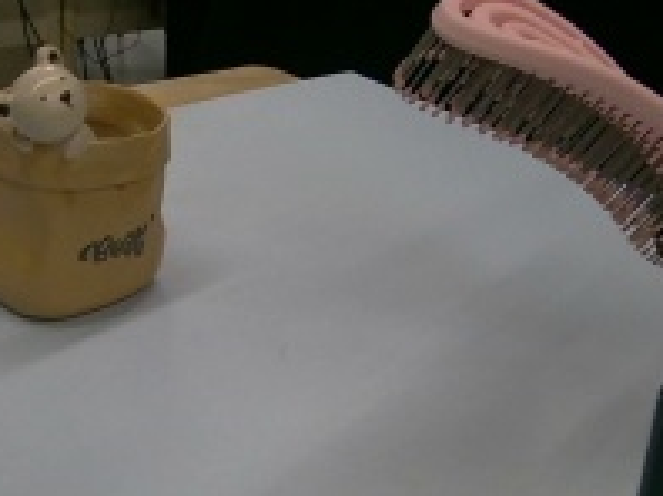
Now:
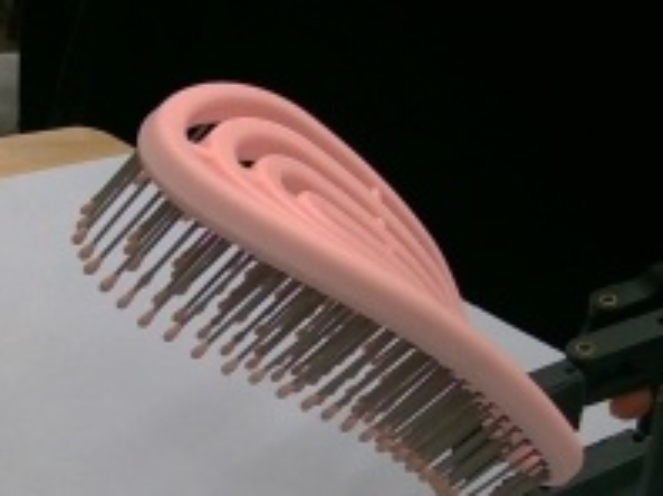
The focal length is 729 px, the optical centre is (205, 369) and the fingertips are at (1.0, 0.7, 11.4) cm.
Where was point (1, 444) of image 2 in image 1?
[249, 278]
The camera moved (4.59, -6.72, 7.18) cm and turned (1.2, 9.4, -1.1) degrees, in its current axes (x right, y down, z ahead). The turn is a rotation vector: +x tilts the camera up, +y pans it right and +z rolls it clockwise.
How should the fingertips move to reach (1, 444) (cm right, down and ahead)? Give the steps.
Match in image 1: (249, 278)
Lens distortion: small
Corrected for the turn = (249, 278) rotated by (-1.2, -9.4, 1.1) degrees = (131, 293)
Shift in y = 293 - 444 = -151 px
Pixels from centre = 293 - 369 = -76 px
Depth = (focal length × move down - pixels from centre × move ahead) / shift = (729 × (-6.72) - (-76) × 7.18) / (-151) = (-4898.88 - (-545.68)) / (-151) = -4353.2 / (-151) = 28.8 cm
Right of the camera = (x - centre x) × depth / focal length = (1 - 205) × 28.8 / 729 = -8.1 cm
Down from the camera = (y - centre y) × depth / focal length = (444 - 369) × 28.8 / 729 = 3.0 cm
From the fingertips = (right, down, depth) - fingertips = (-8.1, 3.0, 28.8) - (1.0, 0.7, 11.4) = (-9.1, 2.3, 17.4) cm
Would the fingertips close on that exact spot? no
